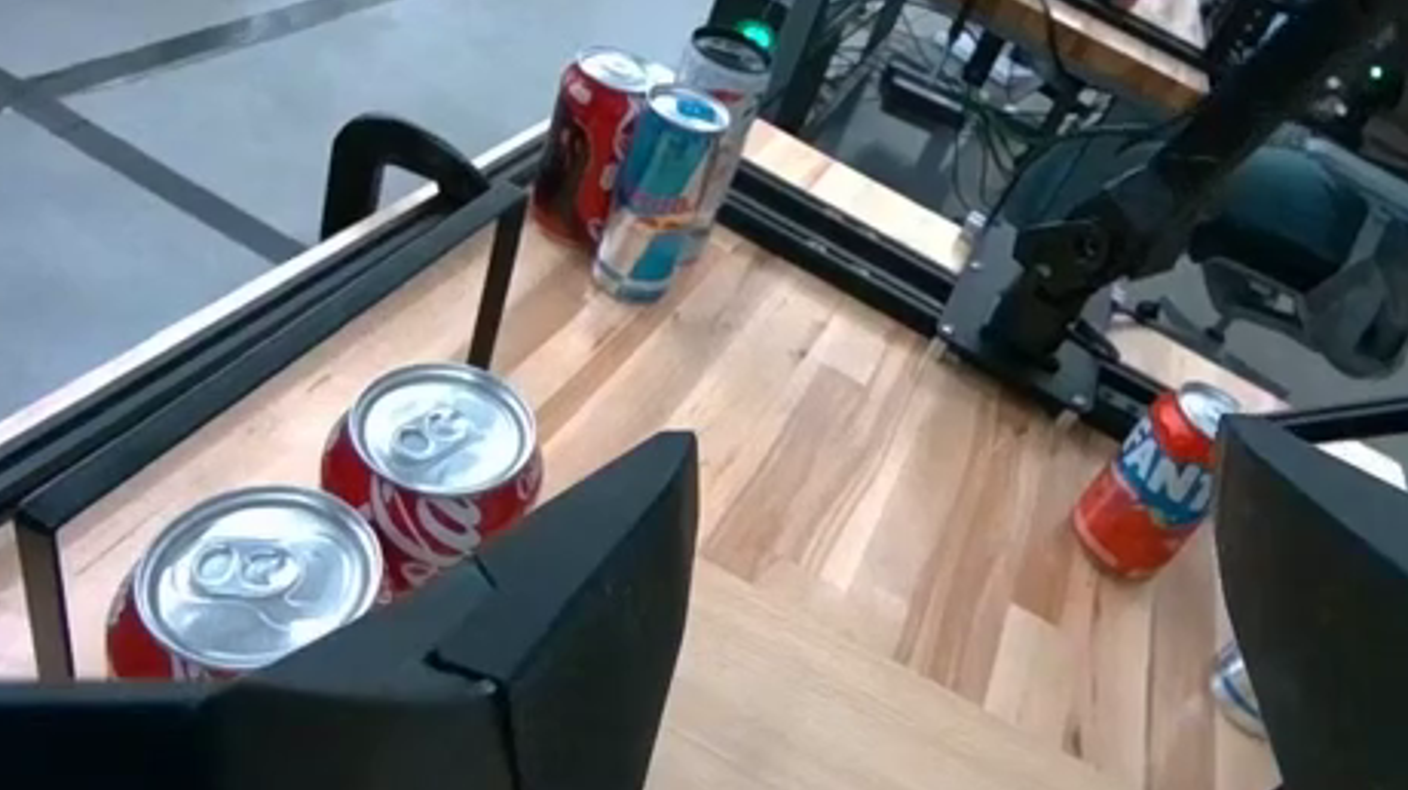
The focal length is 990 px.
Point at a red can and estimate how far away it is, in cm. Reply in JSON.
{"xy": [607, 78], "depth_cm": 61.0}
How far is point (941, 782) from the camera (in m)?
0.42
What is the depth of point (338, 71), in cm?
237.5
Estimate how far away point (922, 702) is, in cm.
44.7
